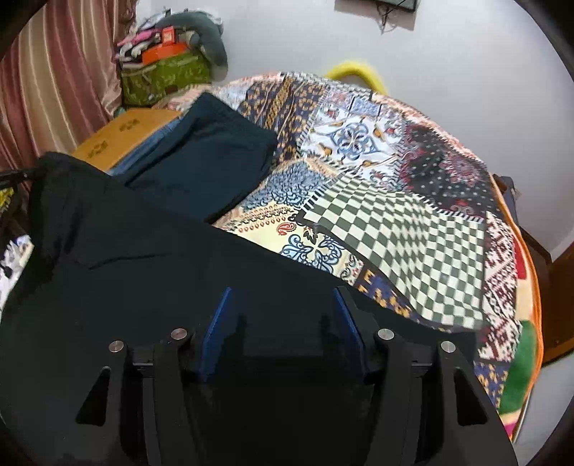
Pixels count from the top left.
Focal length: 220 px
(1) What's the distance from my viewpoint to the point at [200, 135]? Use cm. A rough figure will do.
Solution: About 33 centimetres.
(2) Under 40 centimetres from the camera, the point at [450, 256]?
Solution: Yes.
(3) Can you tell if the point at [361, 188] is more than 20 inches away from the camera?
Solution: No.
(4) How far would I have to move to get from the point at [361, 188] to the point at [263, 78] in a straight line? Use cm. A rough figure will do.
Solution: About 41 centimetres.
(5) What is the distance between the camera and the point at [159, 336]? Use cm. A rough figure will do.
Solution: About 13 centimetres.
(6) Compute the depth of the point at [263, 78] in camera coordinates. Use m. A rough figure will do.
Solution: About 0.47 metres.
